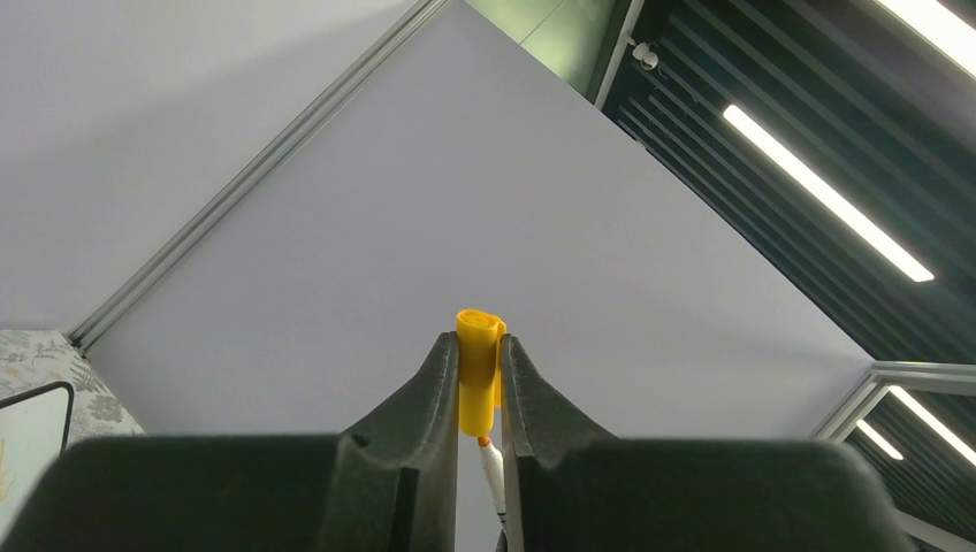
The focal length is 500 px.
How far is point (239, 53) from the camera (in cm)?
70.5
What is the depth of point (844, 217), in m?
2.30
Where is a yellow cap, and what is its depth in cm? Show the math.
Location: (479, 324)
Opposite edges: (481, 312), (481, 435)
Span in the image = 435 - 312 = 123 px
Real span ≈ 3.5 cm
Depth = focal length * real span / span in the image = 500 * 3.5 / 123 = 14.2 cm
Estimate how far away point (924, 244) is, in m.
2.17
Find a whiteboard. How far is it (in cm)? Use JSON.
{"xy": [35, 411], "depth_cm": 42.8}
